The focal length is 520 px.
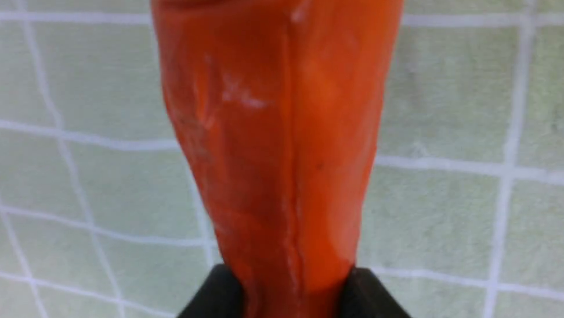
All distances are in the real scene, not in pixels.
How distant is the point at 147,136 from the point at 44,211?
67 millimetres

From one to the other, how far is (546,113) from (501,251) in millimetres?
43

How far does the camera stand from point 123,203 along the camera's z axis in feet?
0.628

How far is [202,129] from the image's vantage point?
0.265ft

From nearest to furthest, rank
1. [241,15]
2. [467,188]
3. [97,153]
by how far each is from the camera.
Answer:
[241,15], [467,188], [97,153]

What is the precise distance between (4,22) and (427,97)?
0.133 m

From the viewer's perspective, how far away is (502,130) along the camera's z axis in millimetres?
133

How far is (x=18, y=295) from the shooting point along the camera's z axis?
0.789 ft

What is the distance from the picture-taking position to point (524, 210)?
5.59 inches

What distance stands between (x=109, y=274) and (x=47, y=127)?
0.065m

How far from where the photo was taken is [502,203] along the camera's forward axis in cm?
14.3

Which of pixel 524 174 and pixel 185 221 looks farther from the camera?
pixel 185 221

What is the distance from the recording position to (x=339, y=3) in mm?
69

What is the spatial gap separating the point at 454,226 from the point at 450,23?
59mm

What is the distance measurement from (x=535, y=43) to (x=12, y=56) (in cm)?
15.7

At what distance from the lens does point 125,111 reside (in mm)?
171

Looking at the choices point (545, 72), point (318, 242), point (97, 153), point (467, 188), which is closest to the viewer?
point (318, 242)

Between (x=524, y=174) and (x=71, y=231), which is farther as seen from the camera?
(x=71, y=231)

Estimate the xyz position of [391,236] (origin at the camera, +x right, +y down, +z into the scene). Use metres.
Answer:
(0.034, 0.024, 0.160)

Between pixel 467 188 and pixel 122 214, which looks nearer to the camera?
pixel 467 188

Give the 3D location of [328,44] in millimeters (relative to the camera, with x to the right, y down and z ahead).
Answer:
(6, -15, 71)

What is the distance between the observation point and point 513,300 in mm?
157

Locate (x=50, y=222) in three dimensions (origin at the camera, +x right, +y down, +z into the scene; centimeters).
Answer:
(-9.2, 2.5, 21.0)
